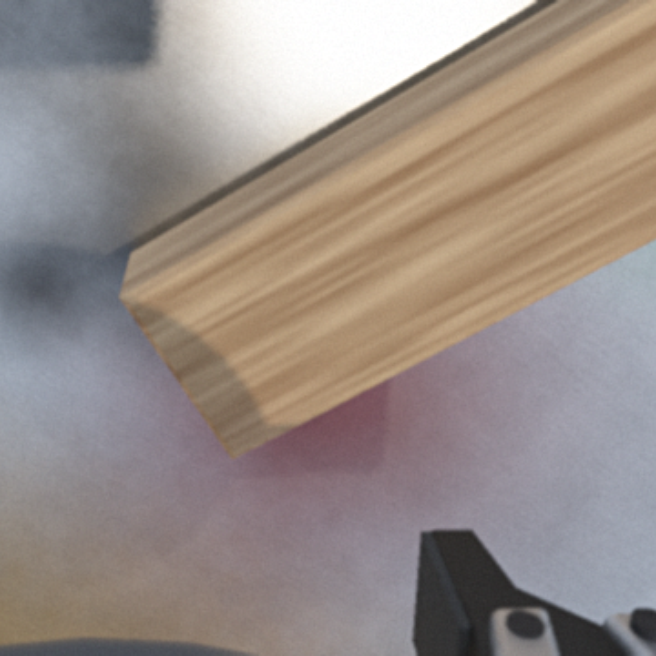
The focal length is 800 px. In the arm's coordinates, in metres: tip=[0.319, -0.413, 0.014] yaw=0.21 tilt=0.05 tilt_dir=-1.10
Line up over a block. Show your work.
Block: pixel (451, 210)
Going straight down, the gripper lands at: (175, 405)
Gap right in the picture ~ 0.048 m
Gap up in the picture ~ 0.050 m
Picture right, in the arm's axes = (cos(yaw), sin(yaw)) = (cos(0.21), sin(0.21)) = (0.978, 0.208)
Picture up, in the arm's axes = (-sin(yaw), cos(yaw)) = (-0.208, 0.978)
Move = gap right * picture right + gap up * picture up = 0.048 * (0.978, 0.208) + 0.050 * (-0.208, 0.978) = (0.037, 0.059) m
Goal = tip + move = (0.319, -0.413) + (0.037, 0.059) = (0.356, -0.354) m
Distance to move = sqrt(0.037**2 + 0.059**2) = 0.070 m
Lined up to begin with (within 0.02 m)? 0.070 >= 0.02, so no
